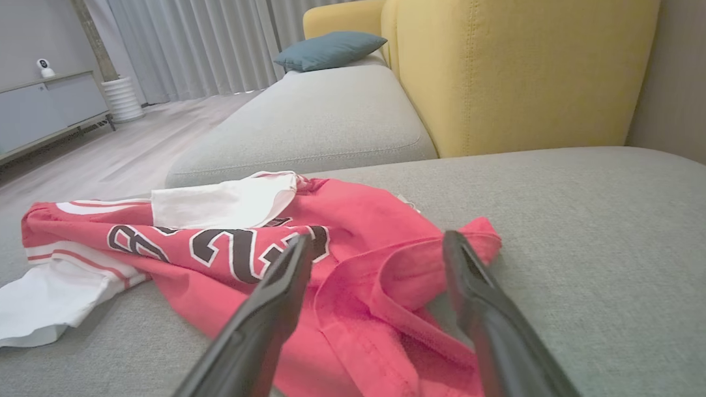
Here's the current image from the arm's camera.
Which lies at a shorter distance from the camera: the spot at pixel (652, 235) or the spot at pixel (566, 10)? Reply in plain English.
That would be the spot at pixel (652, 235).
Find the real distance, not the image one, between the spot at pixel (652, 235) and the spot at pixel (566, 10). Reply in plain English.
356 mm or so.
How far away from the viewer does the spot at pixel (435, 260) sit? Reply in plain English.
It's 168 mm away.
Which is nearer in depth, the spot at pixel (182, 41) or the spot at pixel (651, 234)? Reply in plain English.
That would be the spot at pixel (651, 234).
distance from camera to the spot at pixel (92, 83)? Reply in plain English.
Roughly 2676 mm from the viewpoint.
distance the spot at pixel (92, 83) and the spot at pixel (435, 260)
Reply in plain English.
That's roughly 3416 mm.
